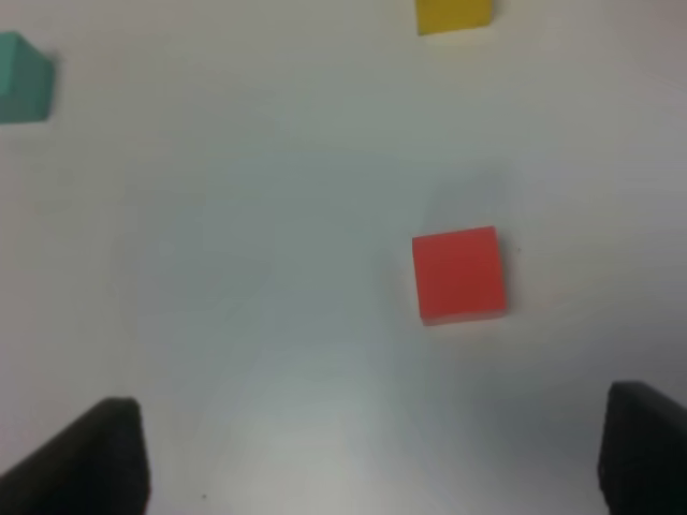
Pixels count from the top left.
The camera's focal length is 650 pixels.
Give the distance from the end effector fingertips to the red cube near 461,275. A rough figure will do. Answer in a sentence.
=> The distance separating the red cube near 461,275 from the fingertips is 20 cm.
